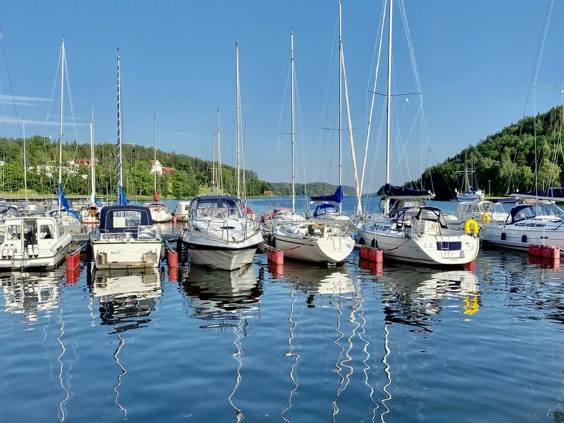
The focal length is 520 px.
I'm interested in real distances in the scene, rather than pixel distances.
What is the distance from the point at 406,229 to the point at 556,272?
6.80m

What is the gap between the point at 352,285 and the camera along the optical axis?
66.6 feet

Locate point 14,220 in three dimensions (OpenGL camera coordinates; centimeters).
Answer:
(-1155, -38, -2225)

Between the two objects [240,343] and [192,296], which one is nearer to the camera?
[240,343]

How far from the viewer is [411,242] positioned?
2487 centimetres

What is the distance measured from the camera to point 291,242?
26462 mm

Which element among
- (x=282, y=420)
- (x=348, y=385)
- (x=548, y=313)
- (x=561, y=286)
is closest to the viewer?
(x=282, y=420)

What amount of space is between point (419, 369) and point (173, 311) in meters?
7.92

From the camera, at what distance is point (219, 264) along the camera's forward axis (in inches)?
911

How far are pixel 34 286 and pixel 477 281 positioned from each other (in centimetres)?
1705

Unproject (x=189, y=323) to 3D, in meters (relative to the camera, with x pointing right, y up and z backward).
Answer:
(-2.51, -3.03, -14.14)

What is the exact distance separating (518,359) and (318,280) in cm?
1116

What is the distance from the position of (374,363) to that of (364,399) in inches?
80.4

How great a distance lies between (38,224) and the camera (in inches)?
902

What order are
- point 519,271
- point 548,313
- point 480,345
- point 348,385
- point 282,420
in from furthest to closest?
point 519,271 → point 548,313 → point 480,345 → point 348,385 → point 282,420

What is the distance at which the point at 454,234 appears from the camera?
25.6 metres

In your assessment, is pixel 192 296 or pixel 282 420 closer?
pixel 282 420

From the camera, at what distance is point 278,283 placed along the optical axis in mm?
20848

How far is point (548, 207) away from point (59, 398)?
106ft

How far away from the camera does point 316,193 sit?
50.5 meters

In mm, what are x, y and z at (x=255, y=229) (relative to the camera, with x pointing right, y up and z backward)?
(-1256, -857, -24583)

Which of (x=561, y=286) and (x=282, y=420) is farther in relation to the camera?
(x=561, y=286)

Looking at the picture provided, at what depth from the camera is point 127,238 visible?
22.7m
